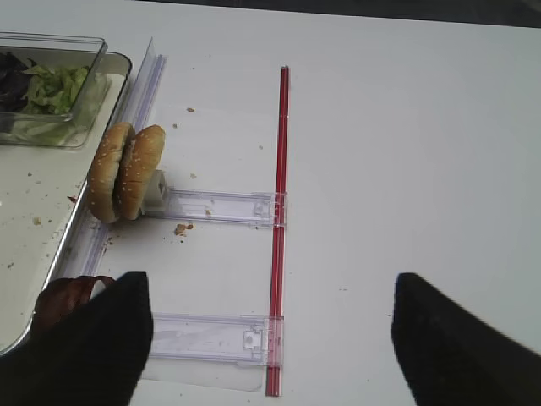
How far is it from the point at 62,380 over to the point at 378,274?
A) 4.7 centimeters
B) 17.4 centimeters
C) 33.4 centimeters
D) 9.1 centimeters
C
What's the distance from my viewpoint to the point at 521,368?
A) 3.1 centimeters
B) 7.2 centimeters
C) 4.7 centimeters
B
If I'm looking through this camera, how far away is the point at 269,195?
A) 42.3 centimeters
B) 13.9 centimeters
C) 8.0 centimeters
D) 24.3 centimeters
A
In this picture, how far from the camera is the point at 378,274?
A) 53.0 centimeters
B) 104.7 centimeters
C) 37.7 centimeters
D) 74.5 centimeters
C
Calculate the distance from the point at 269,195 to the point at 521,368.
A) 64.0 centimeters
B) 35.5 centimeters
B
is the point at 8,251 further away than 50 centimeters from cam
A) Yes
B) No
B
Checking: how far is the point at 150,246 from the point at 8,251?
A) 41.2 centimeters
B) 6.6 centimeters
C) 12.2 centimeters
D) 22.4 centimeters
C
